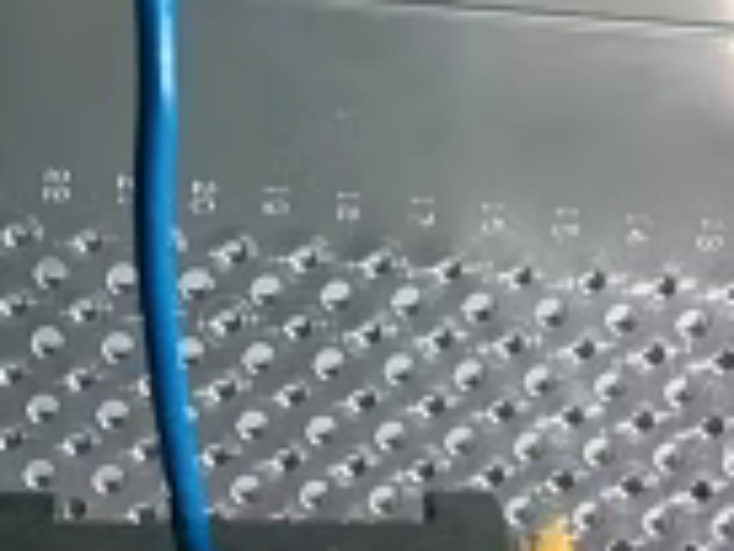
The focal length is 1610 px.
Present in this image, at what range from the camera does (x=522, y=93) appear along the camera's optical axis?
440 millimetres

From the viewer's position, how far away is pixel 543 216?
44.9 centimetres

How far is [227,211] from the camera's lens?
1.445 feet

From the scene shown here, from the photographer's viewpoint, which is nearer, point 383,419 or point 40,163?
point 40,163

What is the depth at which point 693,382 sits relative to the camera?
18.34 inches

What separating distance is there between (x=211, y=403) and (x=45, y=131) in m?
0.090

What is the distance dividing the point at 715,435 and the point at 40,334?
19.4cm

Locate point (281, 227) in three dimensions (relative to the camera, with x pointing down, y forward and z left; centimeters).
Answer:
(-1.3, 44.3, 2.4)

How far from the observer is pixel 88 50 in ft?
1.398

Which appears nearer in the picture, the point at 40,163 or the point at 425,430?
the point at 40,163

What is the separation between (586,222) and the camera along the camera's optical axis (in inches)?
17.75

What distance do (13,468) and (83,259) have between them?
66 millimetres

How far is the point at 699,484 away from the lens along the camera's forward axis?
1.555 feet

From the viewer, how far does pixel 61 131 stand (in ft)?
1.413

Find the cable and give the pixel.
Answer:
(147, 115)

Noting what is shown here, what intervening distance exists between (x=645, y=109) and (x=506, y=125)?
0.122 ft

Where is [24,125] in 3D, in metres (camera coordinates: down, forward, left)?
(-0.040, 0.429, 0.092)
